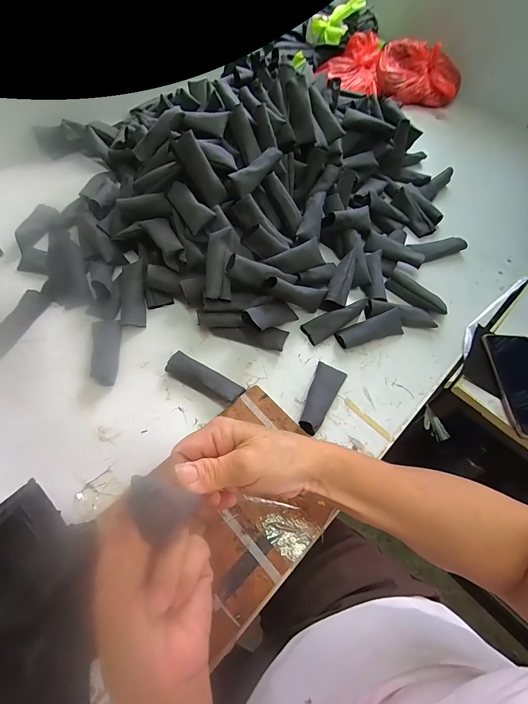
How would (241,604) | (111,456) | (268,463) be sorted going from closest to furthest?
(268,463)
(241,604)
(111,456)

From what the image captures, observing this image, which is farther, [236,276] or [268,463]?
[236,276]

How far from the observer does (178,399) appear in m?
0.44

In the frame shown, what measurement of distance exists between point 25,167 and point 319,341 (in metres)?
0.68

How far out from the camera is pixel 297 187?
63.9 centimetres

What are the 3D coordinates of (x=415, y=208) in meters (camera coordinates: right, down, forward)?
(0.298, -0.282, 0.648)

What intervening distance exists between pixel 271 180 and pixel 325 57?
628 millimetres

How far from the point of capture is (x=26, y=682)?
291 mm

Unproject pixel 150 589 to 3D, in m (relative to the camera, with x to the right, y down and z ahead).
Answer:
(-0.066, 0.138, 0.192)

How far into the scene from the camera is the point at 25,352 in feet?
1.49

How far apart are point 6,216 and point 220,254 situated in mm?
425

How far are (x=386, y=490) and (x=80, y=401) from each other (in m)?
0.38

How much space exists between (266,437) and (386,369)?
0.31 m

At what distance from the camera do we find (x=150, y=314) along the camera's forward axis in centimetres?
50.9

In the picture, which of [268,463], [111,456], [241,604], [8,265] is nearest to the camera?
[268,463]

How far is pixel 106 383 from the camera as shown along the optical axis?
1.458 ft

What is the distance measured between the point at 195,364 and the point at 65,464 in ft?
0.63

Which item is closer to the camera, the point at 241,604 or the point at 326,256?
the point at 241,604

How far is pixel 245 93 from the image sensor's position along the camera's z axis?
0.58m

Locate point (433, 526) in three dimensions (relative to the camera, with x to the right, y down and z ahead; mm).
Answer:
(134, 138, 261)

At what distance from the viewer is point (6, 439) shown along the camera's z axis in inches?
15.91

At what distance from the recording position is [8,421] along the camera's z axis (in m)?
0.41

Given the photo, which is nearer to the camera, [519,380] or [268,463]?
[268,463]
